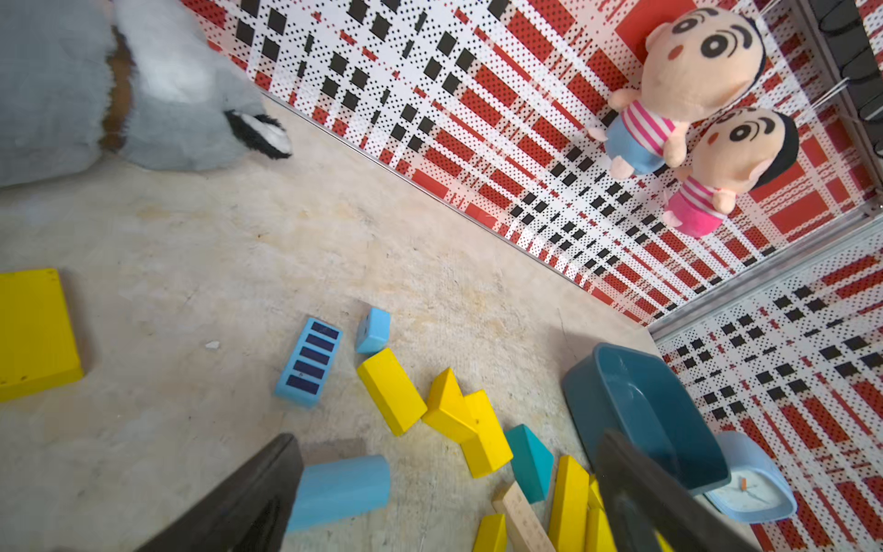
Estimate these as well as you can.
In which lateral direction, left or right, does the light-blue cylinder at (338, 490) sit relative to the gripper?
Left.
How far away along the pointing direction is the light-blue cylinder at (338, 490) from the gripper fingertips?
Around 45 mm.
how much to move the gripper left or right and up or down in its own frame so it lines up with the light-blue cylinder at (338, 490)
63 mm left, 99 mm down.
